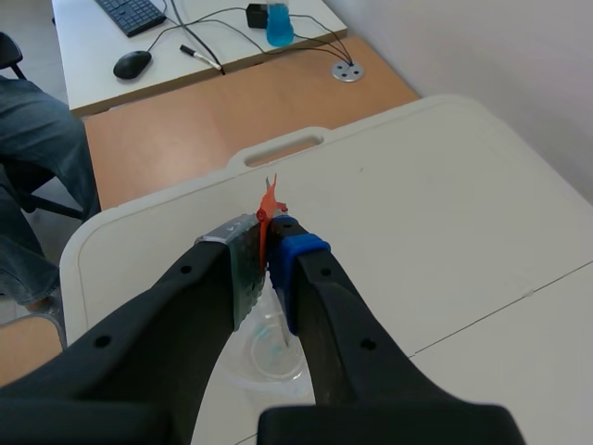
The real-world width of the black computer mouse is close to 6 centimetres.
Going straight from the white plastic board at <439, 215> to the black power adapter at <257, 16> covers 76 centimetres.
